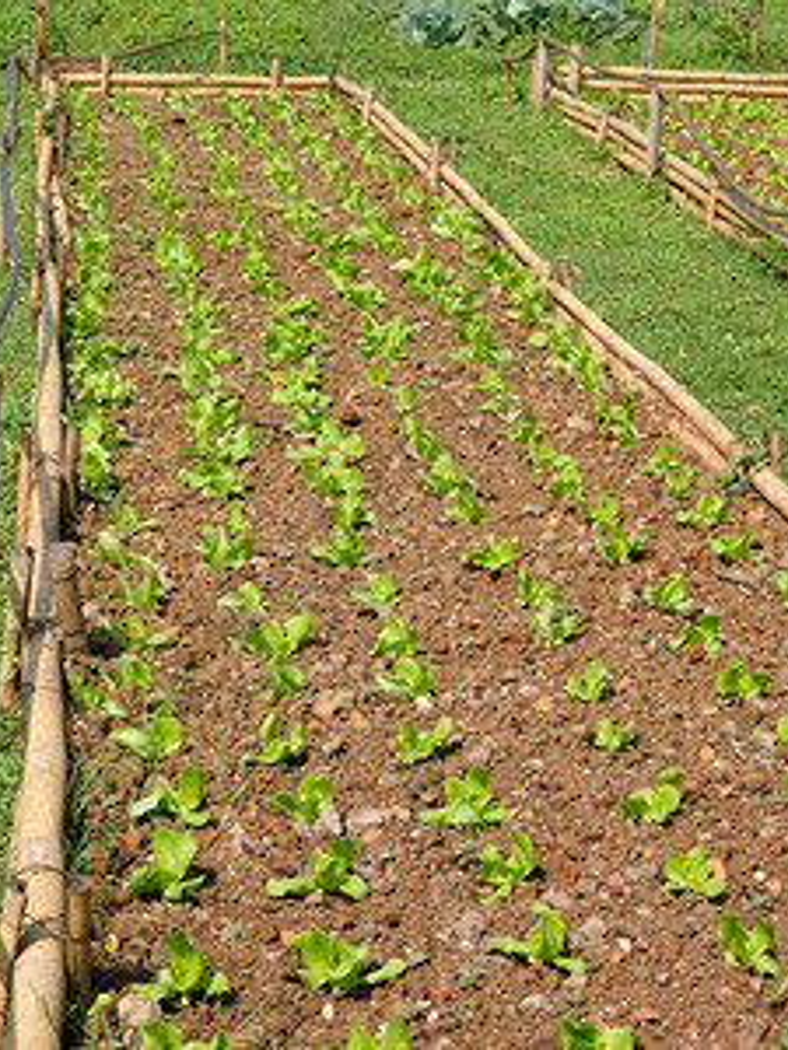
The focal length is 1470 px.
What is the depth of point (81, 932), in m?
3.781
